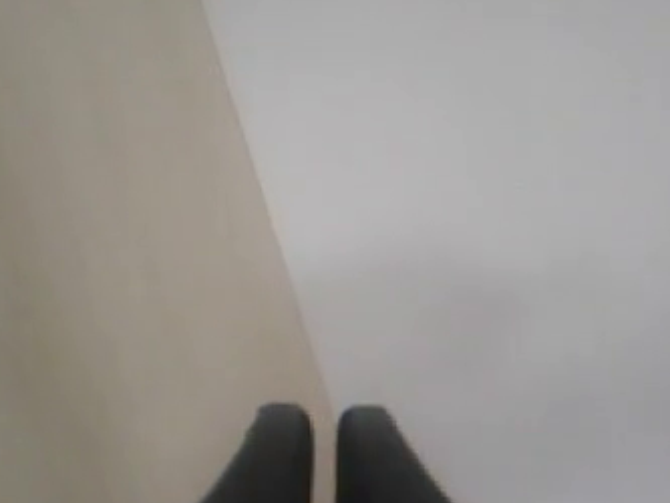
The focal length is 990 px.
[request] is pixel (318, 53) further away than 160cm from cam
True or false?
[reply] false
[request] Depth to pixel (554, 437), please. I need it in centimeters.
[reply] 69.4cm
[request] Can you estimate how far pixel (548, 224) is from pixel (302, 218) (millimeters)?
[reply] 171mm
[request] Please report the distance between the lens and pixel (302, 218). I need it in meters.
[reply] 0.703m
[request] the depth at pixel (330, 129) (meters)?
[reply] 0.681m
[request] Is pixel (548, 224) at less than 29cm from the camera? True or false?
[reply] false
